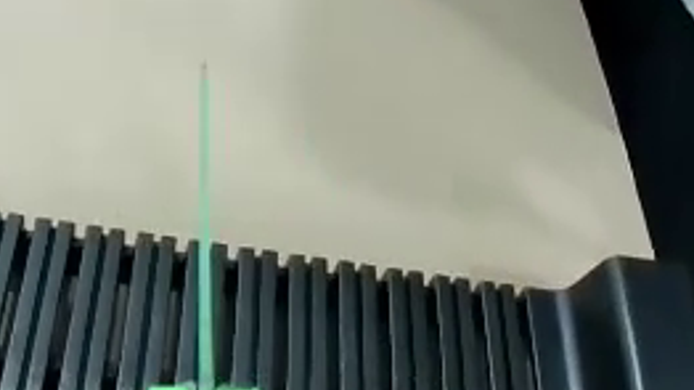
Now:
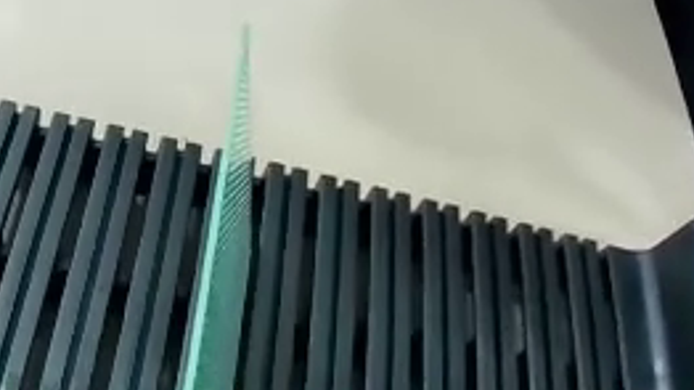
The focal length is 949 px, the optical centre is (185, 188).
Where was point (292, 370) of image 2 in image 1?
out of view
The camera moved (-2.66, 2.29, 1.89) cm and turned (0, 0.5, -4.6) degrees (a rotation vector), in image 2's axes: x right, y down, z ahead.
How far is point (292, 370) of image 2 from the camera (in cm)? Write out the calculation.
Match in image 1: out of view, so can't triangulate
Depth by eye ≈ 23.7 cm
